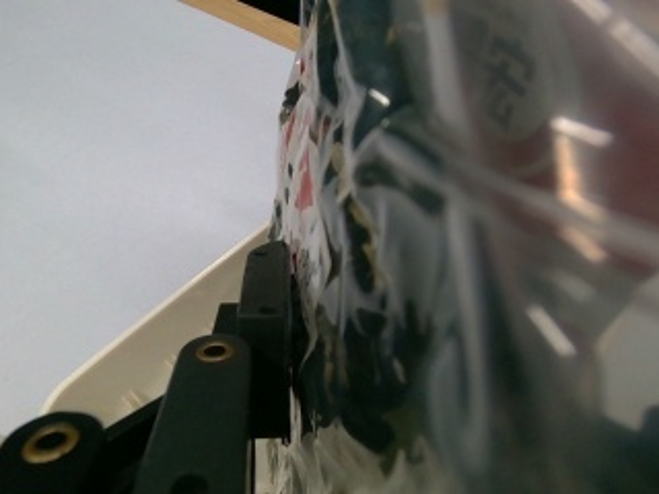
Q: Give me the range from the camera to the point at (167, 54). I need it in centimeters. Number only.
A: 41.5
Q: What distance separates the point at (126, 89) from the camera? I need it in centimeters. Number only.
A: 37.4
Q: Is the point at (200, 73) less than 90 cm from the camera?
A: Yes.
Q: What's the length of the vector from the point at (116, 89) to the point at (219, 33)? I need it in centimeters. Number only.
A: 13.0
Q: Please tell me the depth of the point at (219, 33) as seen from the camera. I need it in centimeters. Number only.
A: 44.5
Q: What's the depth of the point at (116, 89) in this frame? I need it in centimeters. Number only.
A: 37.3
